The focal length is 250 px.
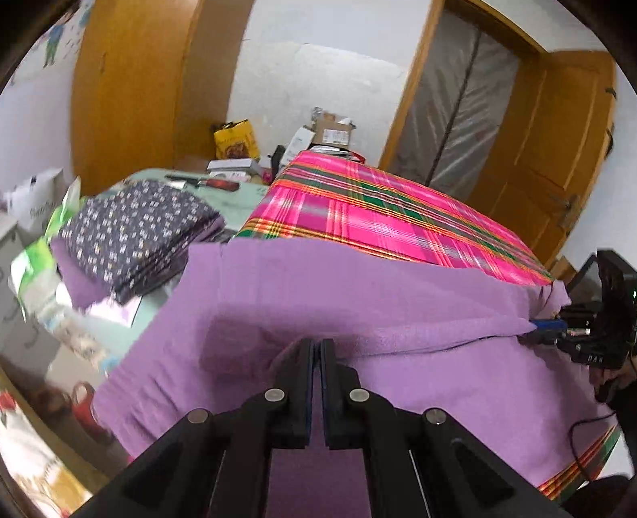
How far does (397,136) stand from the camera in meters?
1.27

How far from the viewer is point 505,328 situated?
0.19 meters

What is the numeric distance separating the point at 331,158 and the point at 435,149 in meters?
1.36

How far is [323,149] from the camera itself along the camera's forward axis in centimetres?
119.7

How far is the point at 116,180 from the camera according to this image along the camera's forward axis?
0.85m

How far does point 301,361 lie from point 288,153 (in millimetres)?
1309

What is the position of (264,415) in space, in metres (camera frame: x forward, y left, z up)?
(0.063, 0.017, -0.047)

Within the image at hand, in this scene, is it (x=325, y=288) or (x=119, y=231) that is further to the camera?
(x=119, y=231)

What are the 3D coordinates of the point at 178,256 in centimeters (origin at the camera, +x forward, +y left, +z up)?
(35.2, 22.4, 0.9)

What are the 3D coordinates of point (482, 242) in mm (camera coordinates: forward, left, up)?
(439, -343, 43)

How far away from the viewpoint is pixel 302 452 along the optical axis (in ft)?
0.32

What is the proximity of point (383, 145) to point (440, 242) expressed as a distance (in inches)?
45.83

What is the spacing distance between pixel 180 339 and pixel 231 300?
4.2 cm

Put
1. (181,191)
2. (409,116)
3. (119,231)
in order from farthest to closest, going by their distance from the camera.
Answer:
1. (409,116)
2. (181,191)
3. (119,231)

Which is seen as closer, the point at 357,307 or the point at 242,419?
the point at 242,419

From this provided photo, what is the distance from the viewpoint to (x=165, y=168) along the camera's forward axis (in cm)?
87.0

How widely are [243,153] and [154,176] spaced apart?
0.73 metres

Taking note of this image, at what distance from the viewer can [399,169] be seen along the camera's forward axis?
5.401ft

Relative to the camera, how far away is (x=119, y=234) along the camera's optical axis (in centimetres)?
28.0

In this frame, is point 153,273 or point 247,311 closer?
point 247,311

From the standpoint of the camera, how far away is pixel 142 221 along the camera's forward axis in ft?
1.02

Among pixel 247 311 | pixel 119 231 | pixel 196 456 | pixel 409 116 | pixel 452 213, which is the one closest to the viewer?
pixel 196 456

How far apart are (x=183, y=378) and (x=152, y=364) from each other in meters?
0.02
